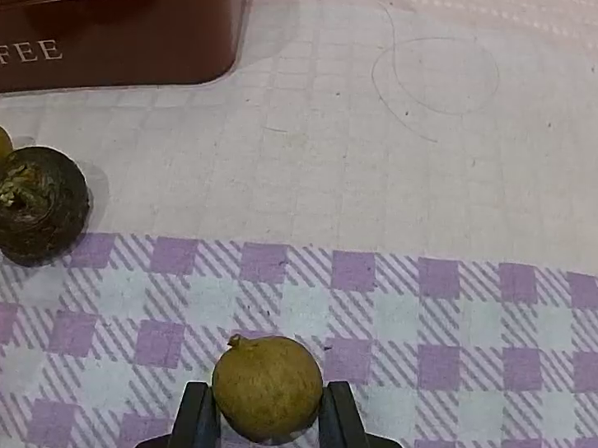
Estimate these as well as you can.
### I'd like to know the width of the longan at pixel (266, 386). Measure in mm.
Probably around 25 millimetres.

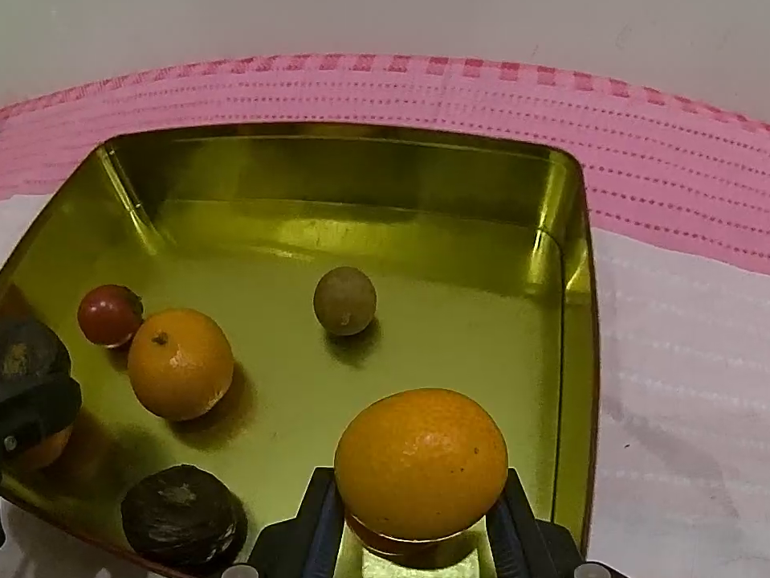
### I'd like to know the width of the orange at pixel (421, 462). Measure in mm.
Probably around 38 millimetres.

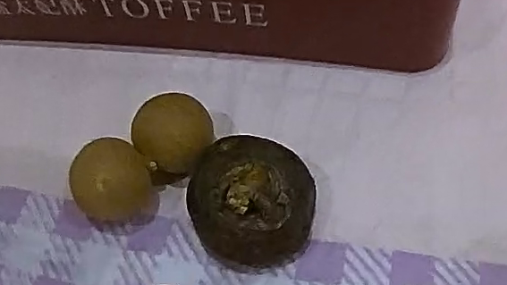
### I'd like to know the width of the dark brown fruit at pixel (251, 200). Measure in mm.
Probably around 35 millimetres.

